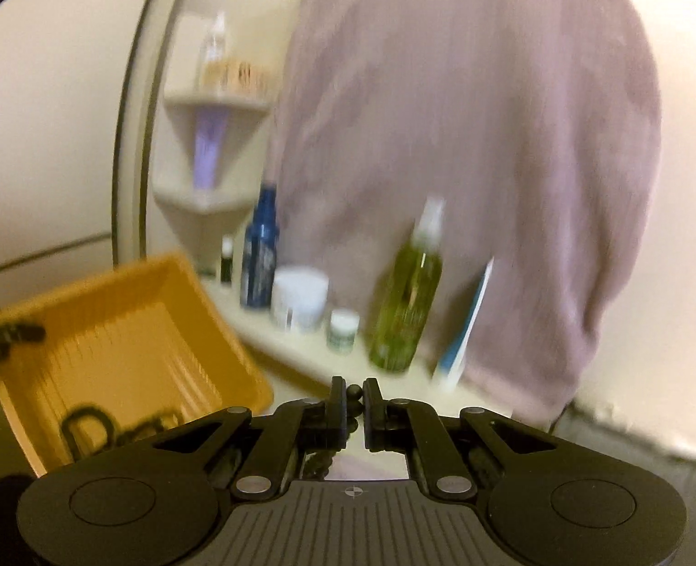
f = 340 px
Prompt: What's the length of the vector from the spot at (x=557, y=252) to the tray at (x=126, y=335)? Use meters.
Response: 0.457 m

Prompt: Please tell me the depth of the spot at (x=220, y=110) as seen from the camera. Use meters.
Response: 0.370 m

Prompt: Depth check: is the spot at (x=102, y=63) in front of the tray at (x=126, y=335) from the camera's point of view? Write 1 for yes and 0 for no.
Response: 0

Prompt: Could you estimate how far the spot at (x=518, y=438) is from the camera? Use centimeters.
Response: 6.9 cm

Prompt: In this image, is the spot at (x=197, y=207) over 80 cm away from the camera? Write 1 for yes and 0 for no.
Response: 0

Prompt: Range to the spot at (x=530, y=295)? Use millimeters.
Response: 299 mm

